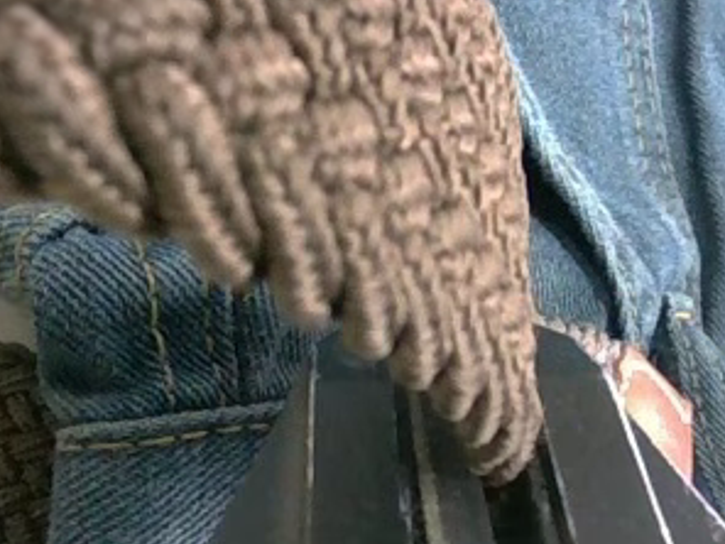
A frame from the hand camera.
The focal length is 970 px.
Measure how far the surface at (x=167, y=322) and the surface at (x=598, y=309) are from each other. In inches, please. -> A string stretched from the surface at (x=167, y=322) to the surface at (x=598, y=309) would measure 3.6 inches.
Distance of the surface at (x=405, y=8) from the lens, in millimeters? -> The distance from the camera to the surface at (x=405, y=8) is 61 millimeters.
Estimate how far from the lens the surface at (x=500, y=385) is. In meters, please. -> The surface at (x=500, y=385) lies at roughly 0.062 meters from the camera.
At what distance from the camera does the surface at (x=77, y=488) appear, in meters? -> The depth of the surface at (x=77, y=488) is 0.112 meters.
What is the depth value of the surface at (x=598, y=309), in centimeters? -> The depth of the surface at (x=598, y=309) is 17.8 centimeters.
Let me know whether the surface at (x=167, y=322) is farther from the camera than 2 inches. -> yes
